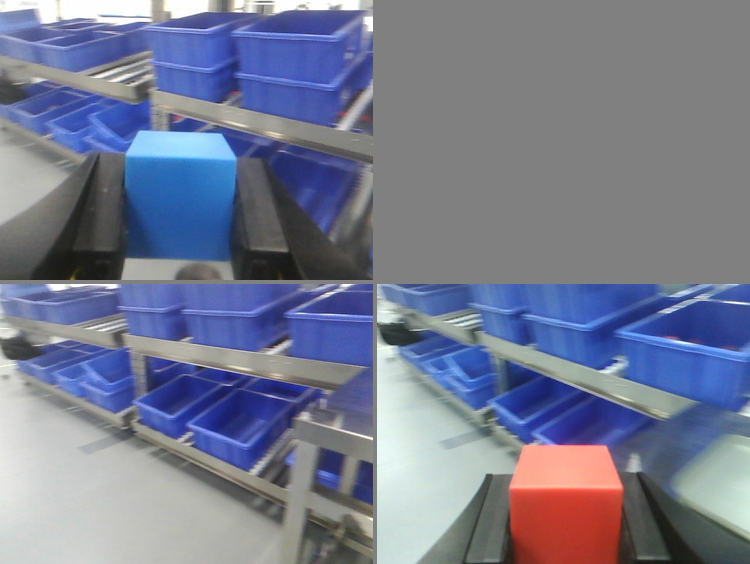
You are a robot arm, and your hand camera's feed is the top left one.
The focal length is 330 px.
- For my lab report, what is the width of the blue block seen at 181,195? Use a full sentence.
- The width of the blue block seen at 181,195 is 3.2 cm.
- depth of the blue block seen at 181,195
Use a full sentence.
- From where the picture was taken, the blue block seen at 181,195 is about 9.8 cm away.
